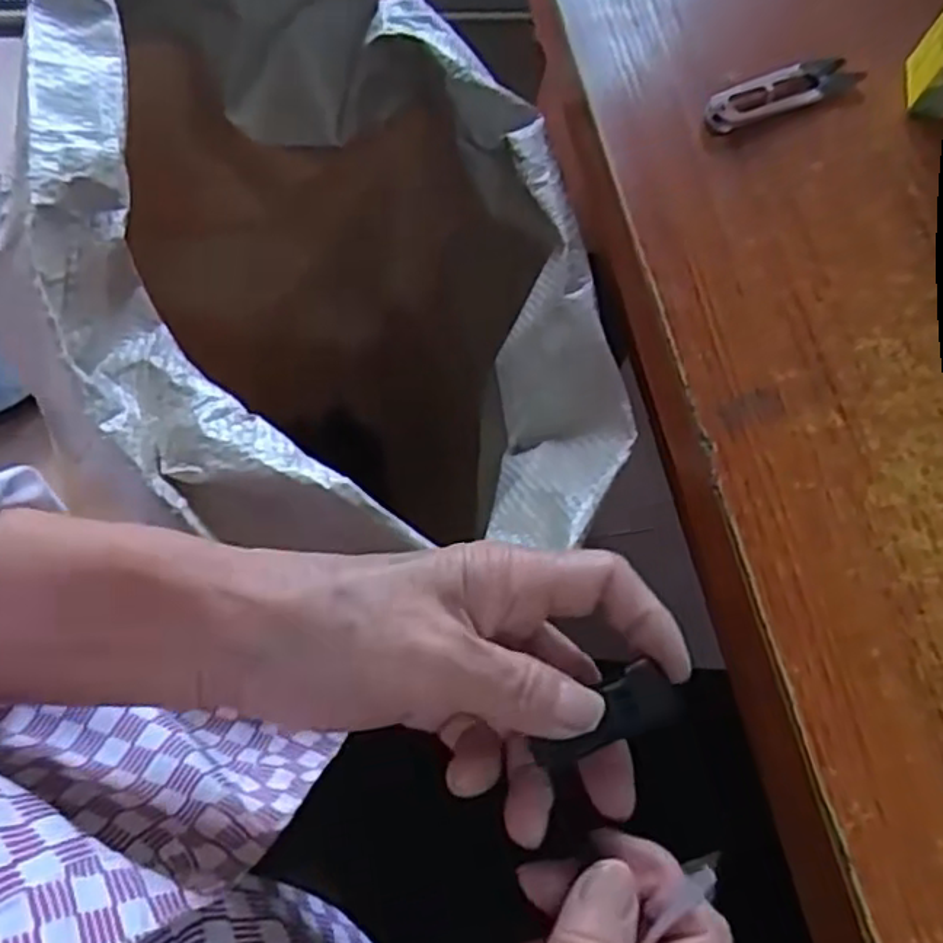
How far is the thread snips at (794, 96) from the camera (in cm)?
43.7
